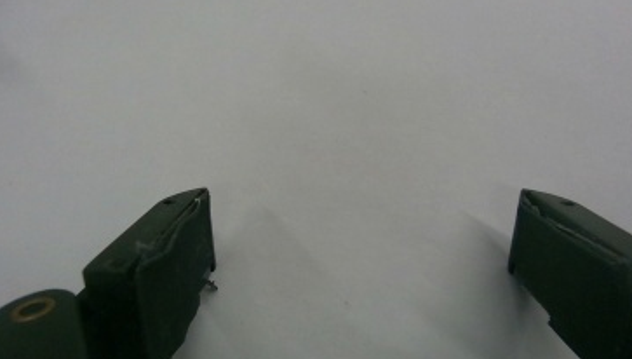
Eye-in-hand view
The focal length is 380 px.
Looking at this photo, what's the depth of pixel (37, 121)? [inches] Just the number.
5.2

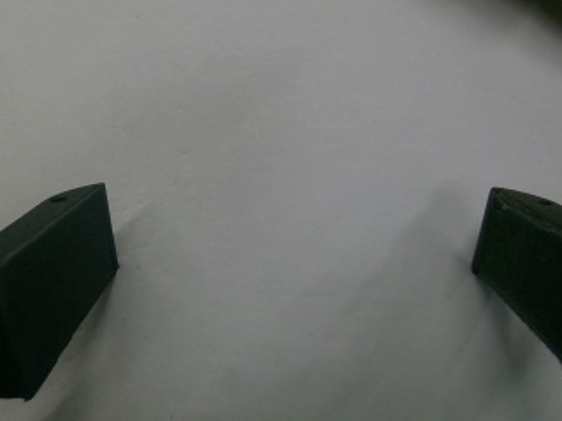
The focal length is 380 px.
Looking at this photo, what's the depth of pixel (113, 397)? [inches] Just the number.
3.3

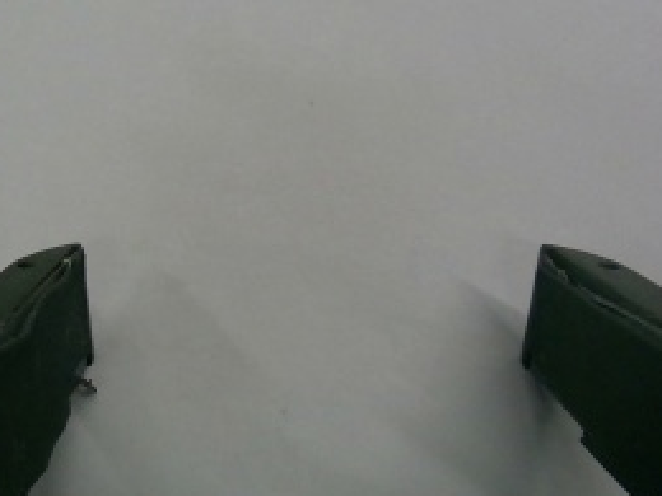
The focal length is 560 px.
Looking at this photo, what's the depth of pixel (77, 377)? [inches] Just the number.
3.8

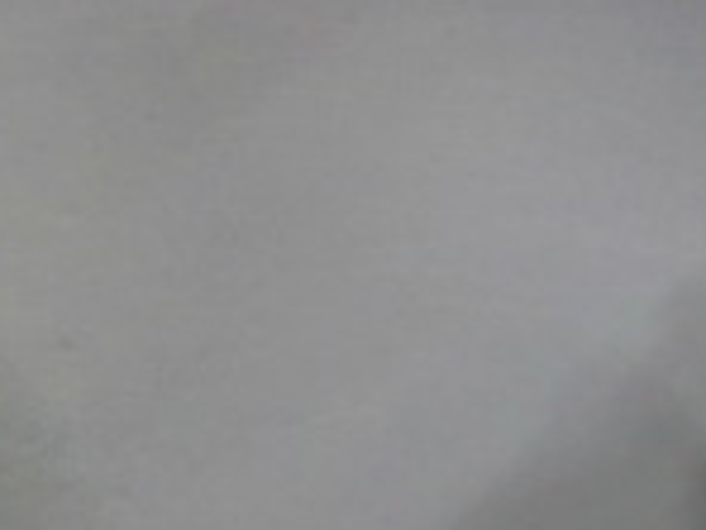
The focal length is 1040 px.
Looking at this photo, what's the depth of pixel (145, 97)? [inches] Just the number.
4.8

